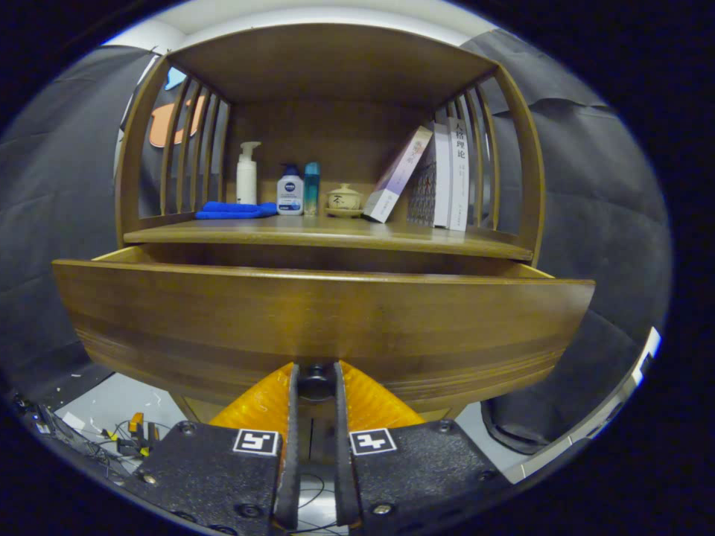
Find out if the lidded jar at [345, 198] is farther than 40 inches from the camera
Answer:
nope
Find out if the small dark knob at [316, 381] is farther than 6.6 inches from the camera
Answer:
nope
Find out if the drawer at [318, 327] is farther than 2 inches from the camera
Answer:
yep
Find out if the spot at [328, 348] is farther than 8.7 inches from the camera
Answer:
nope
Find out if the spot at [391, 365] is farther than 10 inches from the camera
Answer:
nope
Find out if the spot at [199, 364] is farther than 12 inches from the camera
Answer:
nope
